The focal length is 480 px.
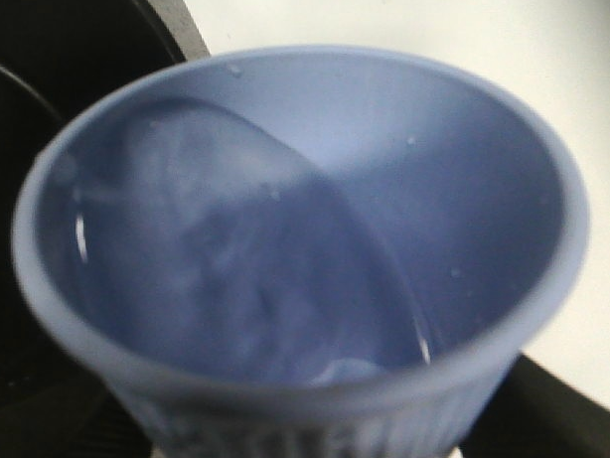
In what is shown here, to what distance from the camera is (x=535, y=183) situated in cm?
9.4

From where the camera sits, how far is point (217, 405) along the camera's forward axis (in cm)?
5.7

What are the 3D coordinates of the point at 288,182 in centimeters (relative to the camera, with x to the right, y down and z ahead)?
(-0.4, -1.3, 13.2)

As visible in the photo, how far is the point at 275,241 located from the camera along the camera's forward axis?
5.46 inches

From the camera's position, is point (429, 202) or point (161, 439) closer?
point (161, 439)

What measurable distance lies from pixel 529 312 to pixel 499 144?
0.119 ft

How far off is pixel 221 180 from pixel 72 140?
0.122ft

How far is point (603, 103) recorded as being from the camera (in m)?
0.281

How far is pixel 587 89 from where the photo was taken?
0.282 m

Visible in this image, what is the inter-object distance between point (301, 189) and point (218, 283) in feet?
0.114

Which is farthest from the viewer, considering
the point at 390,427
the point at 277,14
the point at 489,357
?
the point at 277,14

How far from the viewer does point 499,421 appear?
0.277ft

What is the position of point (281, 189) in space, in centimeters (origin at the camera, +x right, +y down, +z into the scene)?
(-0.6, -1.1, 13.2)

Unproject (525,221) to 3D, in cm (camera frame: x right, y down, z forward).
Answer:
(4.4, -0.2, 9.8)

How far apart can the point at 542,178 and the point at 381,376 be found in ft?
0.180

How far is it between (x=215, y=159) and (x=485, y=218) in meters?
0.065

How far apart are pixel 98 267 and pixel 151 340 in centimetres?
2.4

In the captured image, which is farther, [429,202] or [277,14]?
[277,14]

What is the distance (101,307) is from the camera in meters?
0.109

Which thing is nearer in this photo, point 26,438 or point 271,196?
point 26,438

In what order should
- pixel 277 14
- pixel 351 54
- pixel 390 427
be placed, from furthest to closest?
pixel 277 14 > pixel 351 54 > pixel 390 427

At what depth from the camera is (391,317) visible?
0.145 meters

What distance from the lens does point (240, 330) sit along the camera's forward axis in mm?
141
